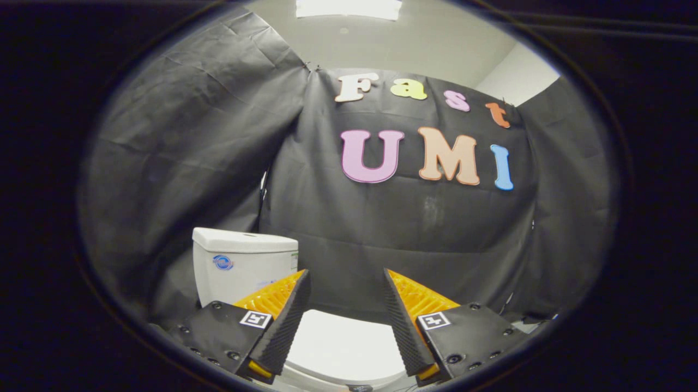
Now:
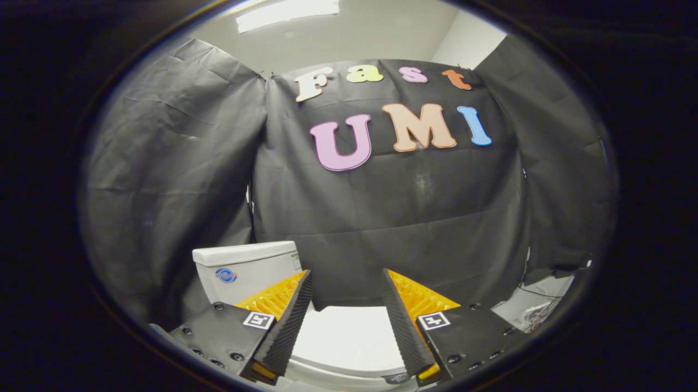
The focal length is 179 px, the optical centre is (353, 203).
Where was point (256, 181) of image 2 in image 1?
[274, 170]
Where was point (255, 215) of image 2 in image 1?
[264, 204]
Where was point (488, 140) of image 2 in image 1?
[510, 186]
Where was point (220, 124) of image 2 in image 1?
[256, 106]
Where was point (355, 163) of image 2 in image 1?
[377, 178]
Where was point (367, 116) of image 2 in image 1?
[401, 134]
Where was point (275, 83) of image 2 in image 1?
[318, 77]
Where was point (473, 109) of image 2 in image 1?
[505, 149]
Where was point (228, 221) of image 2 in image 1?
[236, 204]
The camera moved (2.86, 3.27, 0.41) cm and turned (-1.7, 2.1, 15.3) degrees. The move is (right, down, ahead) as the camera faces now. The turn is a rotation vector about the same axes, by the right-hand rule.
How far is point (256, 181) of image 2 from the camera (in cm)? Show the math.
Match in image 1: (274, 170)
Lens distortion: too large to triangulate
Depth: about 78.0 cm
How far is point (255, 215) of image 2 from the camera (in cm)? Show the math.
Match in image 1: (264, 204)
Lens distortion: too large to triangulate
Depth: about 74.9 cm
